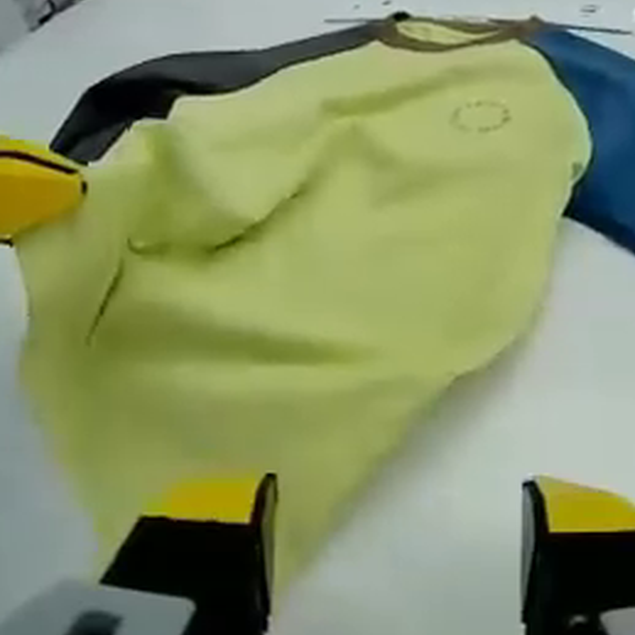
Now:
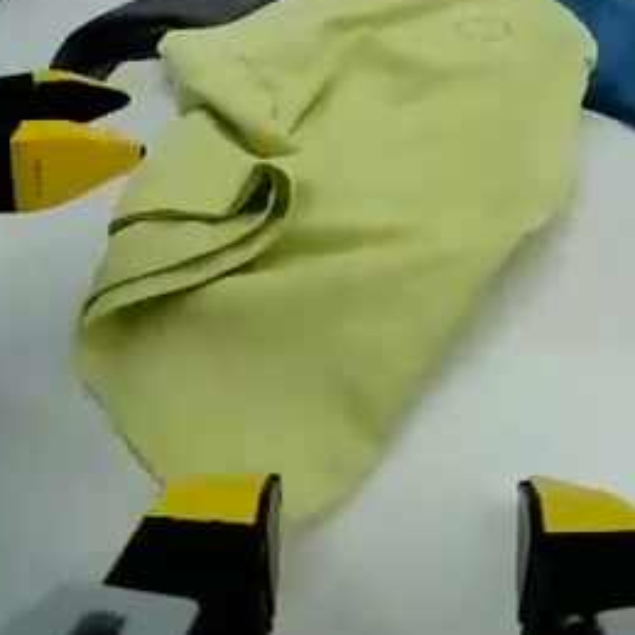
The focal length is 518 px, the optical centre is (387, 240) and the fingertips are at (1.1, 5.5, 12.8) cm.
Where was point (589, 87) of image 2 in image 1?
[574, 195]
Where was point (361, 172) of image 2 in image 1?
[326, 281]
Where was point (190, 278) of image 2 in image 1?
[149, 369]
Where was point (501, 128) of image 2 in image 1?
[473, 241]
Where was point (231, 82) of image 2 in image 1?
[211, 174]
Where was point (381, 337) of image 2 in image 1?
[320, 456]
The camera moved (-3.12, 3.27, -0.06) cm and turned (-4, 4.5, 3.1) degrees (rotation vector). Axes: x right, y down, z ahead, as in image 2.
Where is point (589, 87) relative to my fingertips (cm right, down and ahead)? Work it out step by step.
Match in image 1: (574, 195)
Lens distortion: too large to triangulate
Depth ≈ 22.6 cm
Right of the camera ≈ 9.6 cm
Down from the camera ≈ -7.3 cm
Offset = (right, down, depth) − fingertips = (9.6, -7.3, 22.6) − (1.1, 5.5, 12.8) = (8.5, -12.8, 9.8) cm
Would closing now pinch that exact spot? no
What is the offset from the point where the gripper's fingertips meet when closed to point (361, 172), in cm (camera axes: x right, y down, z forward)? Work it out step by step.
Match in image 1: (326, 281)
Lens distortion: small
With the camera's turn undone = (326, 281) rotated by (4, -4.5, -3.1) degrees = (286, 249)
Parallax in y = 249 − 172 = 77 px
Pixels from centre = 249 − 240 = 9 px
Depth = (focal length × move down − pixels from centre × move ahead) / parallax = (518 × 3.27 − 9 × (-0.06)) / 77 = (1693.86 − (-0.54)) / 77 = 1694.4 / 77 = 22.0 cm
Right of the camera = (x − centre x) × depth / focal length = (361 − 387) × 22.0 / 518 = -1.1 cm
Down from the camera = (y − centre y) × depth / focal length = (172 − 240) × 22.0 / 518 = -2.9 cm
Offset = (right, down, depth) − fingertips = (-1.1, -2.9, 22.0) − (1.1, 5.5, 12.8) = (-2.2, -8.4, 9.2) cm
Would closing now pinch that exact spot? no
